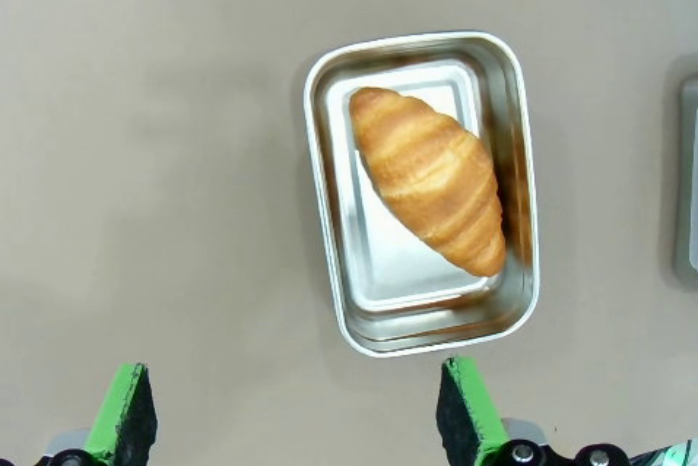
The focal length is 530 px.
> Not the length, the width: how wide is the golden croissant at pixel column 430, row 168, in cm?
6.6 centimetres
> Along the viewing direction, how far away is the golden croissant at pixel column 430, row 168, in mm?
292 millimetres
